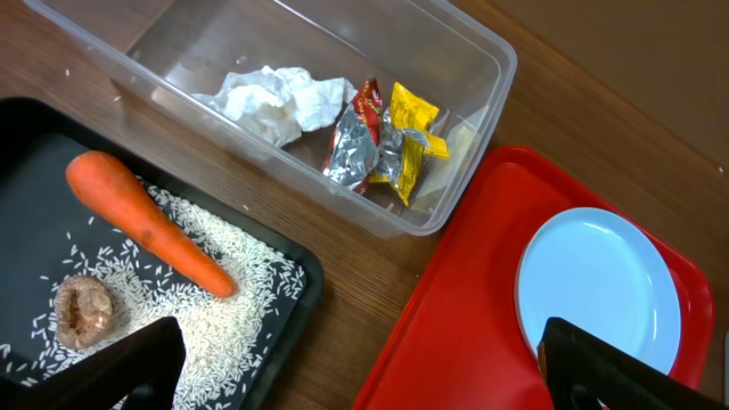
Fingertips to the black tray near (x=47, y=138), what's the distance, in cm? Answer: 33.6
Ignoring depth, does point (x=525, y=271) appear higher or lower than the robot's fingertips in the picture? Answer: higher
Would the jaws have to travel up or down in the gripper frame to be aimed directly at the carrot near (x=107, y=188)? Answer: down
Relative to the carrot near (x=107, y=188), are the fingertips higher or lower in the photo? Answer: lower
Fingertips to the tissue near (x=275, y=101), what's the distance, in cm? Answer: 23.5
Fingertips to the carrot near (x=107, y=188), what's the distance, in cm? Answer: 25.4
